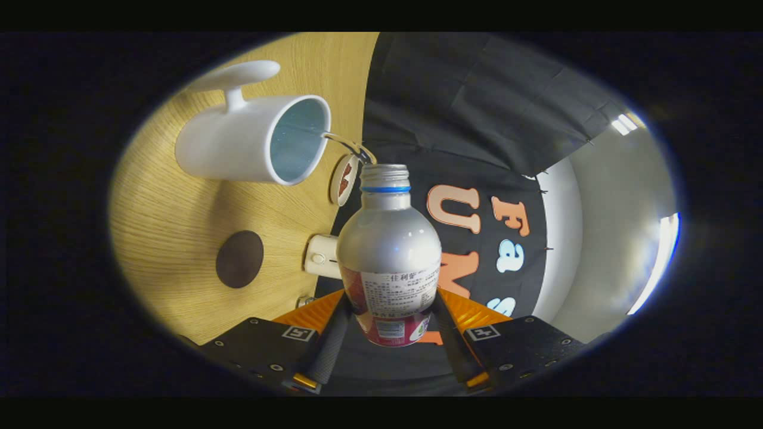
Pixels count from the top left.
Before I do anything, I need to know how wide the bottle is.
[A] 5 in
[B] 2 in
[B]

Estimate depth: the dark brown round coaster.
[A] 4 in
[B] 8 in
[B]

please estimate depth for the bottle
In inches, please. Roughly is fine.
4 in

